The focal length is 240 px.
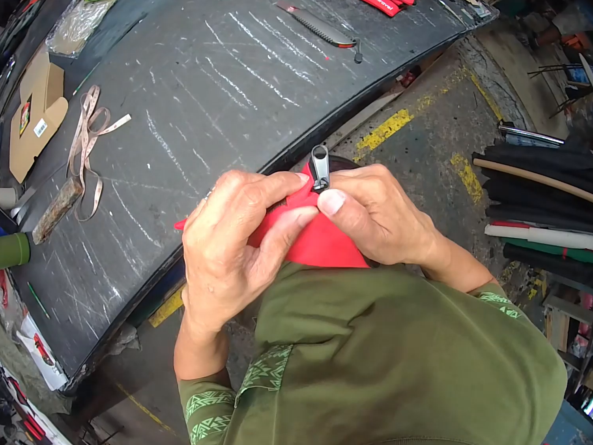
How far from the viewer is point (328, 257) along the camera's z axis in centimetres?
28.2

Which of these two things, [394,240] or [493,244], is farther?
[493,244]

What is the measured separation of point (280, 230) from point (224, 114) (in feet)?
0.92

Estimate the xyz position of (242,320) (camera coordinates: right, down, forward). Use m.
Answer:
(-0.137, 0.249, 0.570)

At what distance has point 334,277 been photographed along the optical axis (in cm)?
34.8

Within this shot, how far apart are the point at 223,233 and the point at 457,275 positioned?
0.27 m

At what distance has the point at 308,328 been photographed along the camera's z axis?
0.30m

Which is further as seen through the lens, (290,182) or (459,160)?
(459,160)

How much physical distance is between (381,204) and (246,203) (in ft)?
0.33

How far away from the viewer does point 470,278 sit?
264 millimetres

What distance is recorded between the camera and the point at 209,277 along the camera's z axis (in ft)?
0.50

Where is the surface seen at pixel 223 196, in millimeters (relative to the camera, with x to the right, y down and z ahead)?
(-46, -16, 149)

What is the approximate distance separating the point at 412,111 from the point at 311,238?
1.32 metres

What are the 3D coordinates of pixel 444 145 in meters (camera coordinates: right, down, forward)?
(0.897, -0.472, 1.226)

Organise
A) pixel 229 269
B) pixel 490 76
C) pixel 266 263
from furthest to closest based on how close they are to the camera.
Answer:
pixel 490 76 → pixel 266 263 → pixel 229 269

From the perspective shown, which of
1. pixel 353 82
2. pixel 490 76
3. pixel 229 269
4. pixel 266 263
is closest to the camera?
pixel 229 269

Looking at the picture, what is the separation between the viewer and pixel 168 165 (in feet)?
1.18

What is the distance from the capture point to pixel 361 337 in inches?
9.52

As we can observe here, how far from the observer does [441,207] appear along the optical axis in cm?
124.7

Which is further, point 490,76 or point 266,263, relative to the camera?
point 490,76

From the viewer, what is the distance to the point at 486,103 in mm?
1202

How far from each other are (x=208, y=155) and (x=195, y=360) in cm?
30.0

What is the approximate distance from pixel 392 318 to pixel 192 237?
0.22 meters
